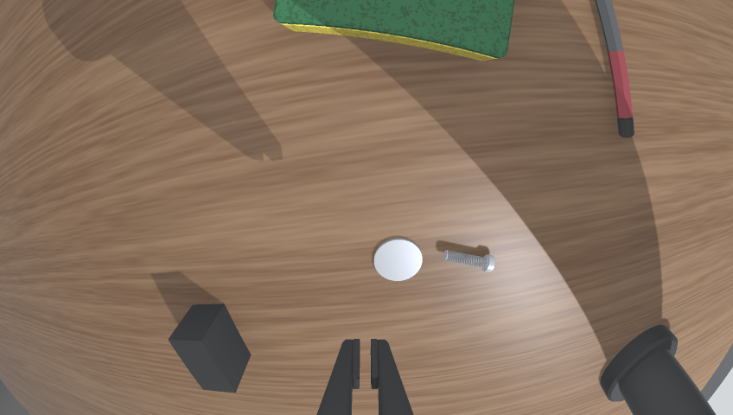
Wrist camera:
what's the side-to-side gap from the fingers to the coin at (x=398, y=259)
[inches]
Roughly 0.7 inches to the right.
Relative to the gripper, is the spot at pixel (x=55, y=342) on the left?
yes
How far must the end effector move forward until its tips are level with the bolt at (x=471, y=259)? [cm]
Around 6.1 centimeters to go.
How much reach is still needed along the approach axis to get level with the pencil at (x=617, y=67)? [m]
Roughly 0.058 meters.
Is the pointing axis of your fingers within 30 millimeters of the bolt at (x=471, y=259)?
no
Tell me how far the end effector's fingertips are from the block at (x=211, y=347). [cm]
That's about 11.4 centimeters.
